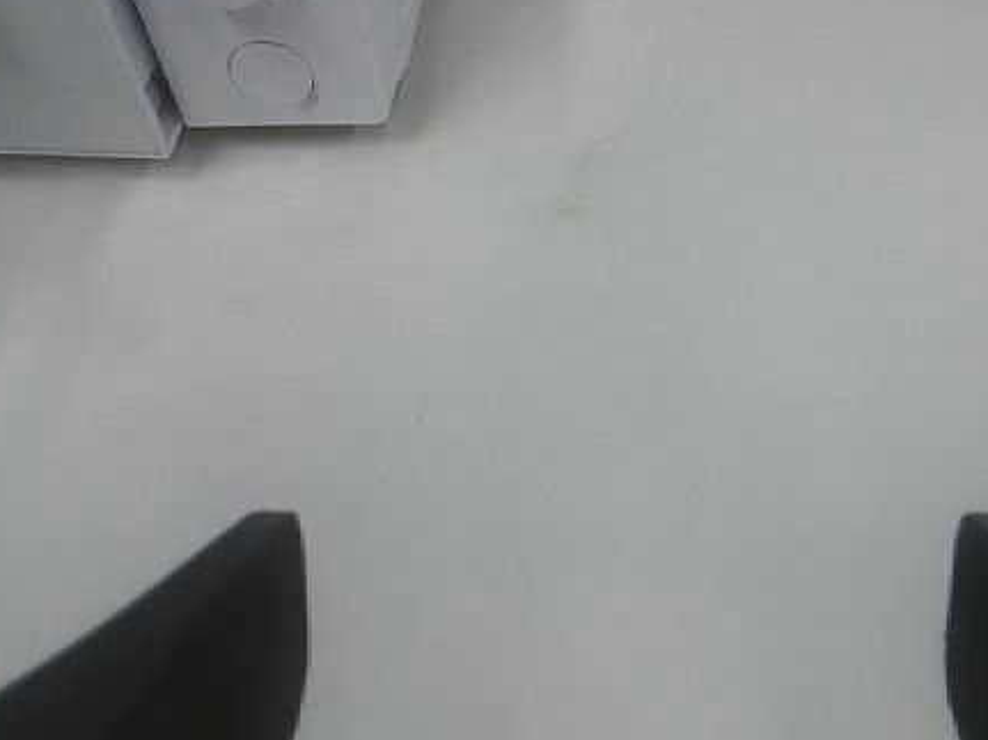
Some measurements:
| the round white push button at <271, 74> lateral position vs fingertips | 14.7 cm left |
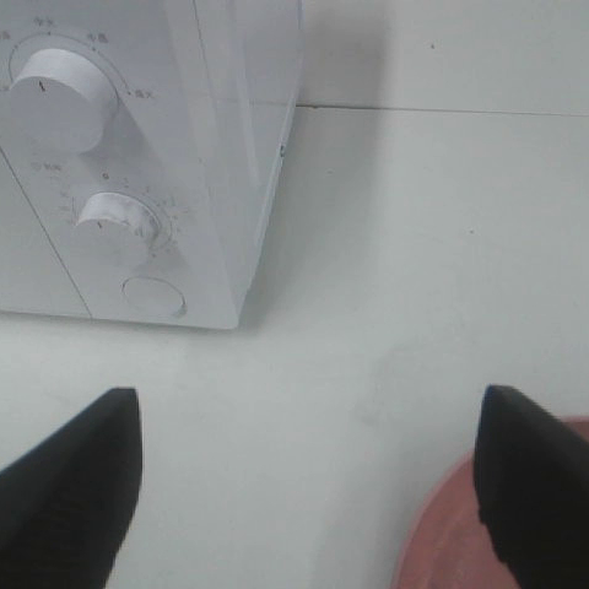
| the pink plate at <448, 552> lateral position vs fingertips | 6.9 cm right |
